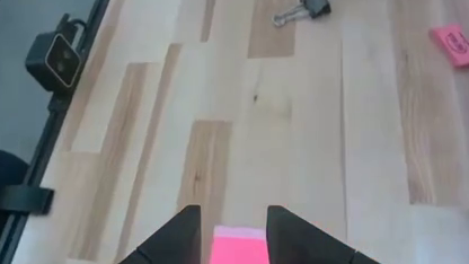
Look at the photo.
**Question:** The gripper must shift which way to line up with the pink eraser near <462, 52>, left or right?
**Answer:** Right

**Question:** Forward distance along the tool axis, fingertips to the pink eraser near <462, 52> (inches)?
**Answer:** 8.8 inches

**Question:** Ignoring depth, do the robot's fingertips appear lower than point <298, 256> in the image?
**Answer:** No

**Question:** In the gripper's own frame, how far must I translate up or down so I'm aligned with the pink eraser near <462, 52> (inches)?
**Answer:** Up by 1.2 inches

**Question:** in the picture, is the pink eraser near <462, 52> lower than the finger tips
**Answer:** No

